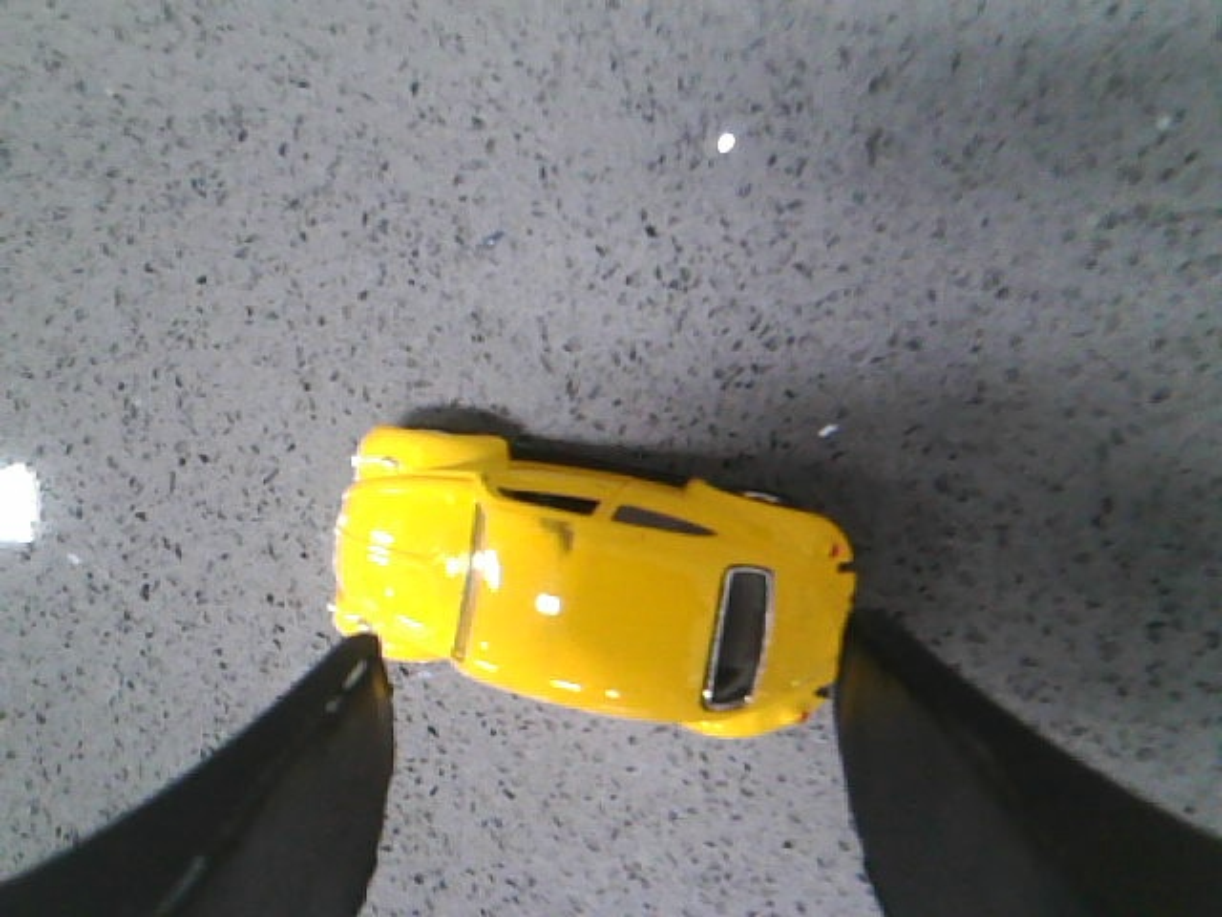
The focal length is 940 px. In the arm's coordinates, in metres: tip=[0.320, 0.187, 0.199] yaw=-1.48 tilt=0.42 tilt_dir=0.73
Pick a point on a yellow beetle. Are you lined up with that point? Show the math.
Yellow beetle: at (613, 593)
Going straight down, the gripper lands at: (700, 612)
Error right in the picture ≈ -0.015 m
Error up in the picture ≈ 0.004 m
Picture right, in the arm's axes = (cos(yaw), sin(yaw)) = (cos(-1.48), sin(-1.48)) = (0.091, -0.996)
Picture up, in the arm's axes = (-sin(yaw), cos(yaw)) = (0.996, 0.091)
Move = error right × picture right + error up × picture up = -0.015 × (0.091, -0.996) + 0.004 × (0.996, 0.091) = (0.003, 0.015) m
Target = tip + move = (0.320, 0.187) + (0.003, 0.015) = (0.323, 0.202) m
Distance to move = √(0.003² + 0.015²) = 0.015 m
Lined up (within 0.02 m)? 0.015 < 0.02, so yes
